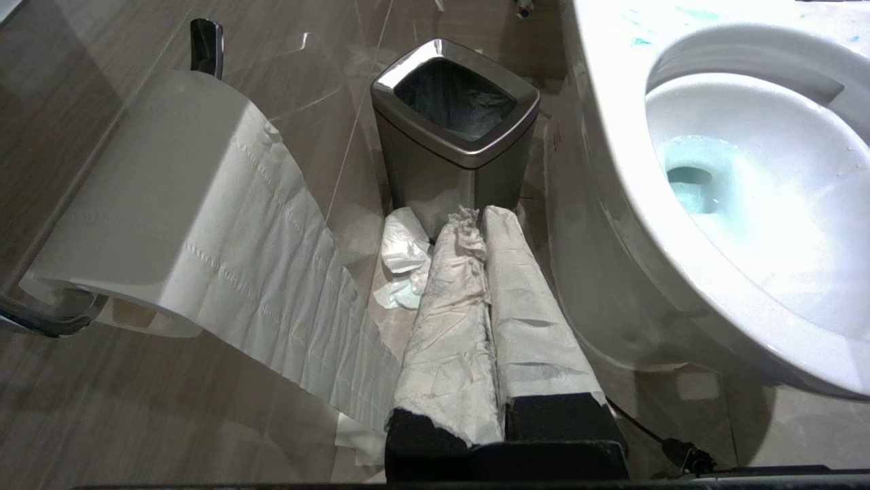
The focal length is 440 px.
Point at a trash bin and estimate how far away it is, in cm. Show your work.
Location: (454, 104)
Endpoints: (443, 39), (478, 207)
Size in the image = sqrt((478 - 443)**2 + (207 - 39)**2) = 172 px
Physical size ~ 28.7 cm
Depth = focal length * physical size / size in the image = 440 * 28.7 / 172 = 73.4 cm
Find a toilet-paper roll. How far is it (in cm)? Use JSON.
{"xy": [192, 237], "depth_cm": 17.8}
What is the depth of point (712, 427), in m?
0.69
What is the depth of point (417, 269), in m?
0.85
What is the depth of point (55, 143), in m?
0.21
